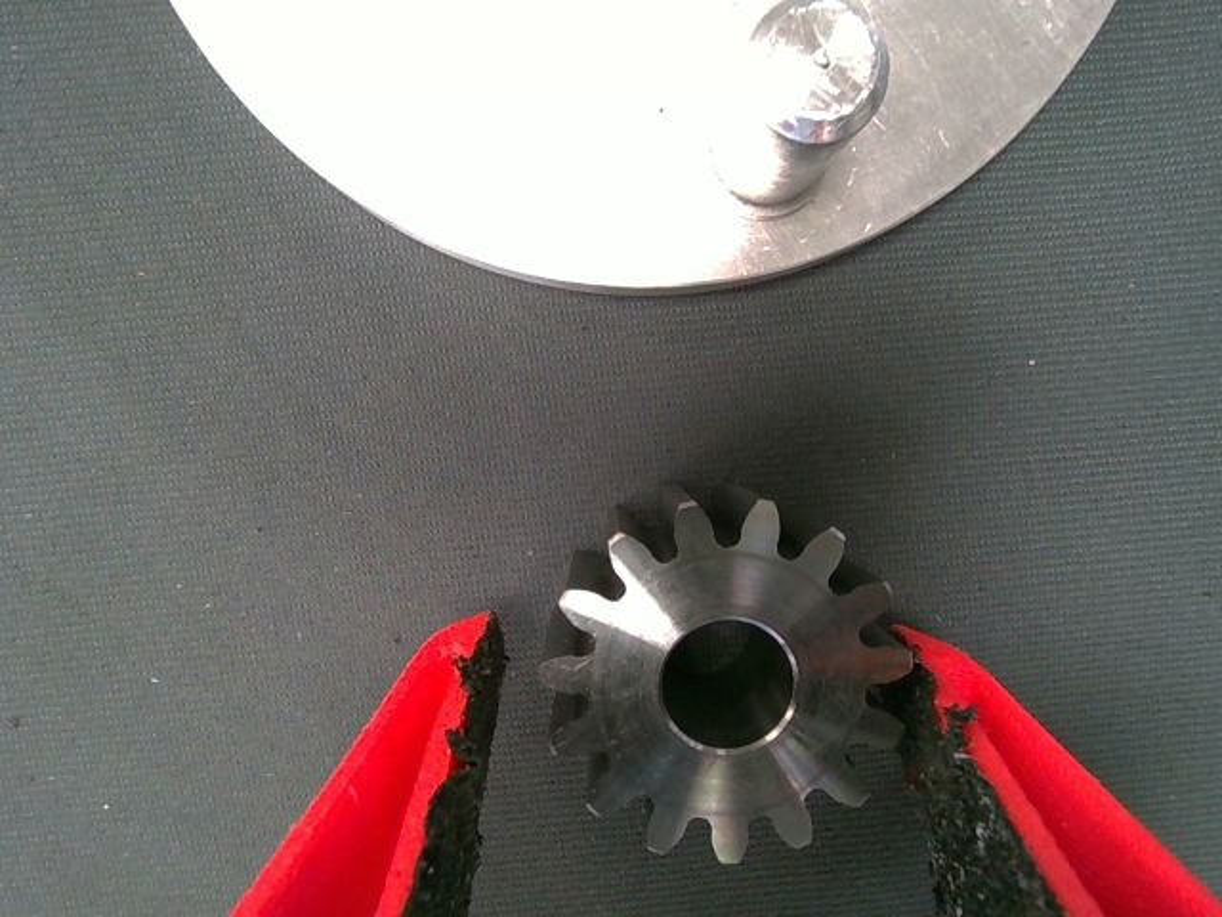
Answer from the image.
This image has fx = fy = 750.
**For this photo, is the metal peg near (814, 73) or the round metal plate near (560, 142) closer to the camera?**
metal peg

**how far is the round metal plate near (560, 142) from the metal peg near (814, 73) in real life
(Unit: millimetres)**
37

